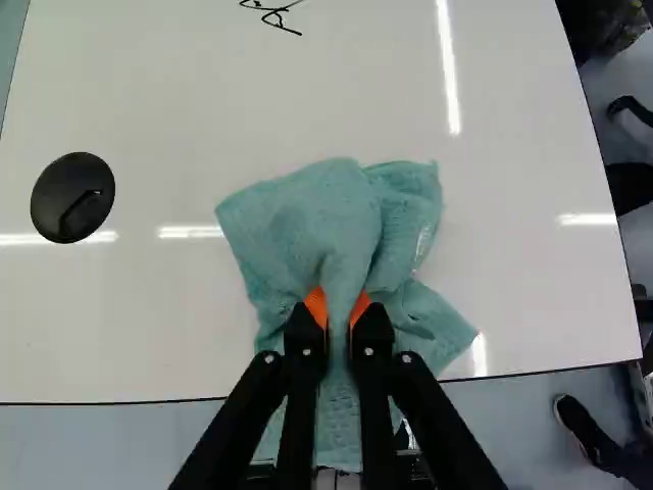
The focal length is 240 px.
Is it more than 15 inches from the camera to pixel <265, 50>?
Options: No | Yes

No

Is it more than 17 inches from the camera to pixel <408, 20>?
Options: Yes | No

No

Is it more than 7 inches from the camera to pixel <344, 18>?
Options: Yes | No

Yes

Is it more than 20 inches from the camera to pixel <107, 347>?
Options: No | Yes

No

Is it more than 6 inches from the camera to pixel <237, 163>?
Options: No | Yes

Yes

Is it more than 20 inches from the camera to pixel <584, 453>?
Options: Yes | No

Yes

